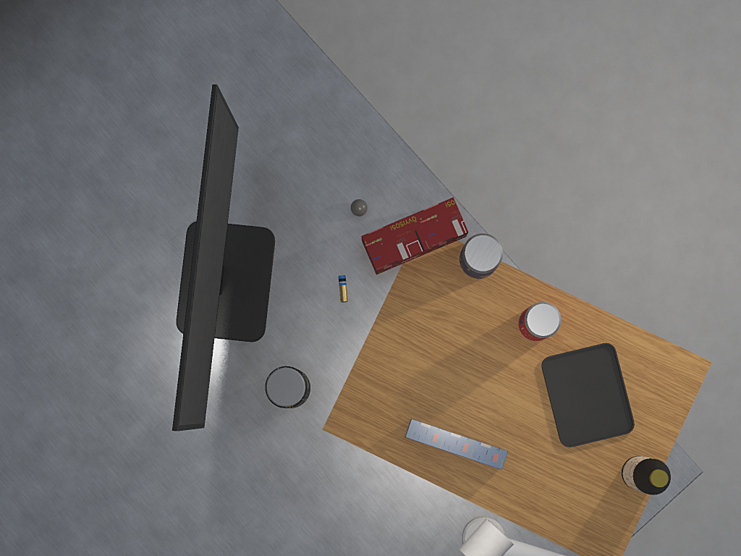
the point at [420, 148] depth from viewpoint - 3.42 m.
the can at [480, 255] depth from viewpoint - 2.54 m.
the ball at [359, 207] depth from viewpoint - 2.63 m.
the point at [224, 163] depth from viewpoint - 2.41 m.
